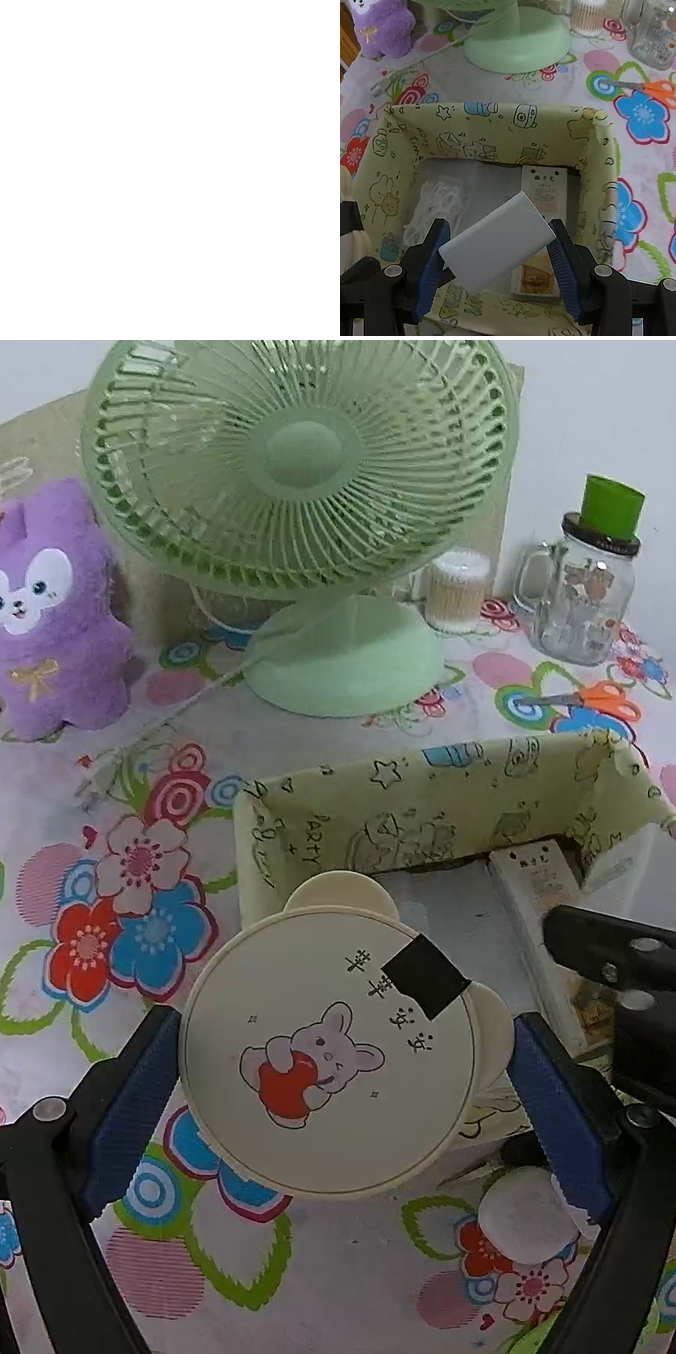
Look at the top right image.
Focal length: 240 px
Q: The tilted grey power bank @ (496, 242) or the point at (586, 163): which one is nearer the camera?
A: The tilted grey power bank @ (496, 242) is the nearer one.
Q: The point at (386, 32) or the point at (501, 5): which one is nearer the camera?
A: The point at (501, 5) is the nearer one.
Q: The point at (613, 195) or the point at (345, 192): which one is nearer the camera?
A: The point at (345, 192) is the nearer one.
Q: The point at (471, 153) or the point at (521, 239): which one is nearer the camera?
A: The point at (521, 239) is the nearer one.
